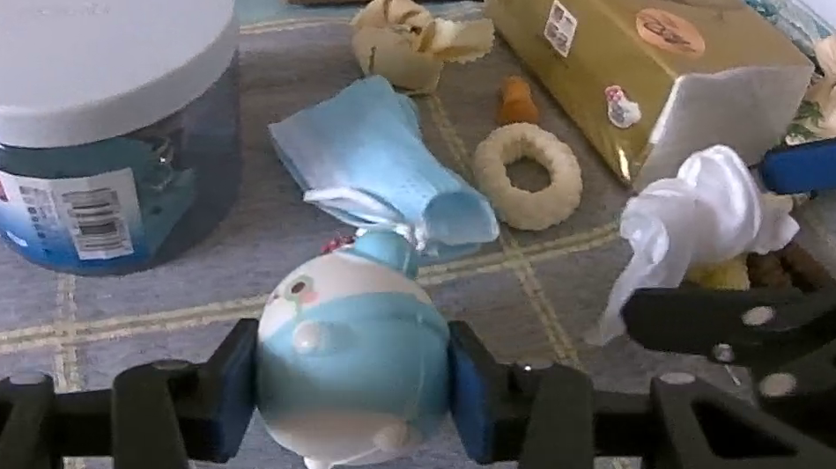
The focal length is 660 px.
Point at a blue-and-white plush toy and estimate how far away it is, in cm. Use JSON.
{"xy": [350, 360], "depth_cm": 12.2}
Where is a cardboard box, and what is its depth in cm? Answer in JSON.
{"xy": [658, 62], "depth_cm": 21.3}
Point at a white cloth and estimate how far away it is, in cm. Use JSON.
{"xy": [697, 217], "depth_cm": 18.8}
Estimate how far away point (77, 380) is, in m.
0.171
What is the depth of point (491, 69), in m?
0.297
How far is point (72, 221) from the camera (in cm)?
17.9
